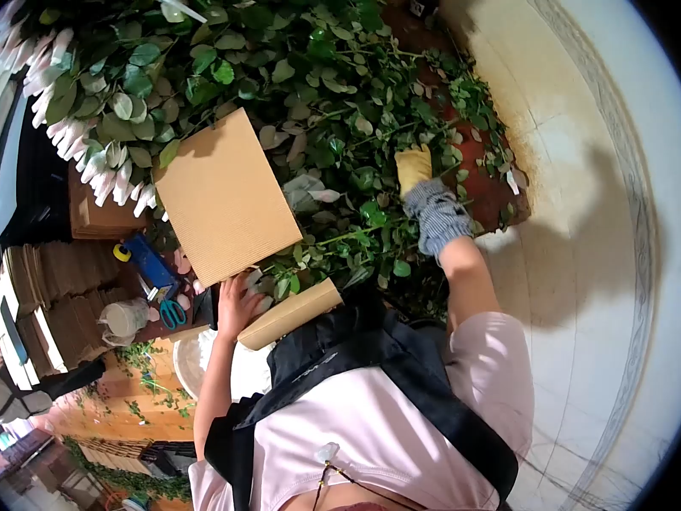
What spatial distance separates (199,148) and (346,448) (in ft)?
1.649

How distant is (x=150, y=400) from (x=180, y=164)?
192.3 centimetres

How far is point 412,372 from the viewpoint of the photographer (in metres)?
0.218

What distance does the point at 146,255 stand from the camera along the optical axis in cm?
57.3

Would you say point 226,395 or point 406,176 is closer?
point 226,395

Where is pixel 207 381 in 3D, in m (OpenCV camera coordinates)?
(-0.249, 0.244, 0.411)

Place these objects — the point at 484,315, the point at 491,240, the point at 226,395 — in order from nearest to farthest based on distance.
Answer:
the point at 484,315 → the point at 226,395 → the point at 491,240

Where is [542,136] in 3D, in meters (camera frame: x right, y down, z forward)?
(0.643, -0.362, 0.570)

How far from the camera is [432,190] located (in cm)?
49.2

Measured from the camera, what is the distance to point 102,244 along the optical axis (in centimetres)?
52.2

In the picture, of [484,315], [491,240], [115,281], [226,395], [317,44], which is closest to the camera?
[484,315]

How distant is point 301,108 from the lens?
0.472 m

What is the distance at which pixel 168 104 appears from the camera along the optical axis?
1.005 ft

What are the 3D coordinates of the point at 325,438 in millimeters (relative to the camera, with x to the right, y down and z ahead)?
(-11, 177, 207)

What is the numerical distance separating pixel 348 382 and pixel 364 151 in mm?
522

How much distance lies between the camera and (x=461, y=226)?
446mm

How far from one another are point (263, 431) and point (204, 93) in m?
0.468

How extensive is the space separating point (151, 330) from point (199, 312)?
0.190 metres

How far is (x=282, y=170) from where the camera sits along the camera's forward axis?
1.713 feet

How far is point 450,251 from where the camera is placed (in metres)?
0.434

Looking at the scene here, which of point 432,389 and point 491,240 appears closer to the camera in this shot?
point 432,389

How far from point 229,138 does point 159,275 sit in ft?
1.363

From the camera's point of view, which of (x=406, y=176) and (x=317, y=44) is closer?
(x=317, y=44)
